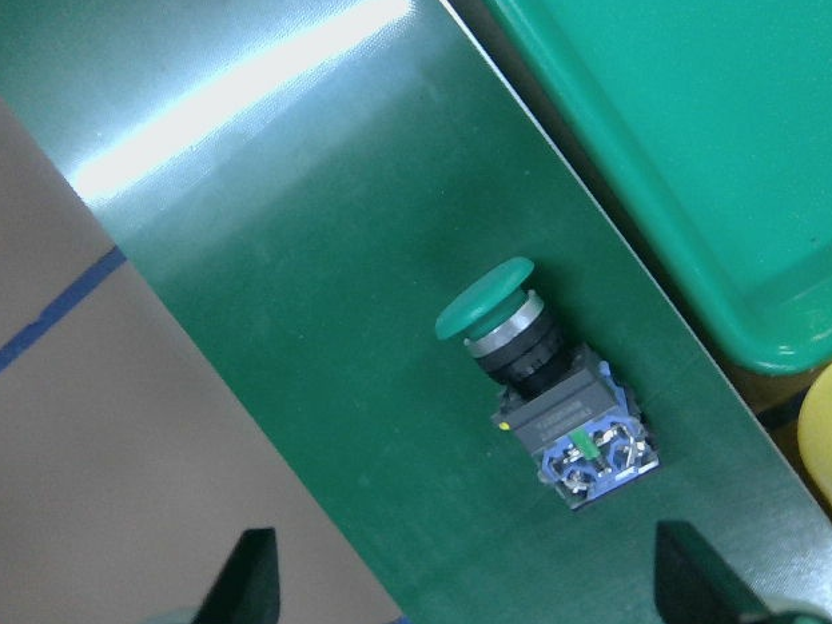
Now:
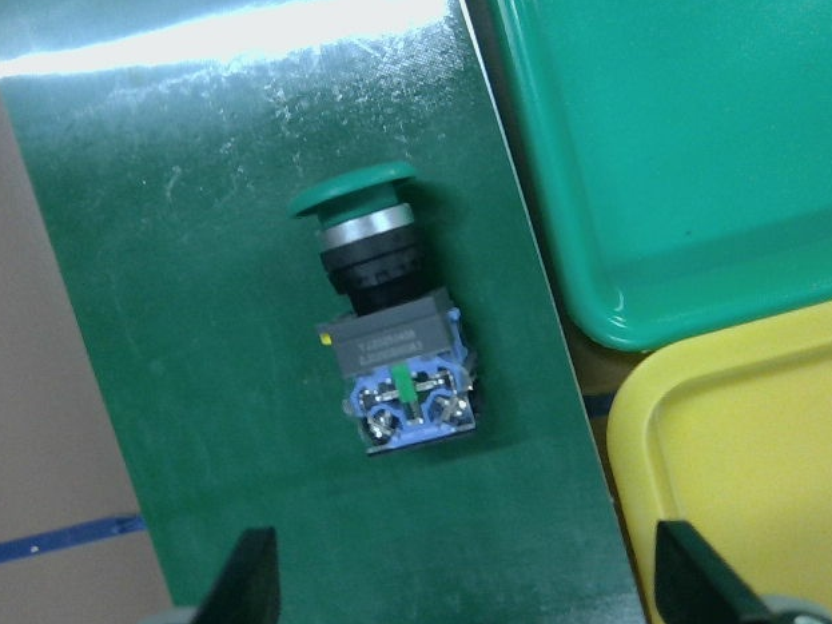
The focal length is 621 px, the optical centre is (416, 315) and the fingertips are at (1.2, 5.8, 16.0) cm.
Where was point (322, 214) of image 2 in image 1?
[469, 330]
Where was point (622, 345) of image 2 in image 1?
[792, 370]
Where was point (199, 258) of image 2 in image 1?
[367, 382]
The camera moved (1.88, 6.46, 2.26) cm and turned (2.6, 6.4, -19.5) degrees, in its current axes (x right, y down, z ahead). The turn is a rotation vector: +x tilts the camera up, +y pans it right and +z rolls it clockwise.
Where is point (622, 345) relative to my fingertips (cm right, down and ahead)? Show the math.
Same point in image 1: (792, 370)
Lens distortion: small
Without the rotation = (792, 370) rotated by (-2.6, -6.4, 19.5) degrees = (665, 500)
Shift in y = 500 - 345 = 155 px
Pixels from centre = 500 - 315 = 185 px
Depth = (focal length · move down - pixels from centre · move ahead) / shift = (621 · 6.46 - 185 · 2.26) / 155 = (4011.66 - 418.1) / 155 = 3593.56 / 155 = 23.2 cm
Right of the camera = (x - centre x) · depth / focal length = (622 - 416) · 23.2 / 621 = 7.7 cm
Down from the camera = (y - centre y) · depth / focal length = (345 - 315) · 23.2 / 621 = 1.1 cm
From the fingertips = (right, down, depth) - fingertips = (7.7, 1.1, 23.2) - (1.2, 5.8, 16.0) = (6.5, -4.7, 7.2) cm
Would the fingertips close on that exact spot? no
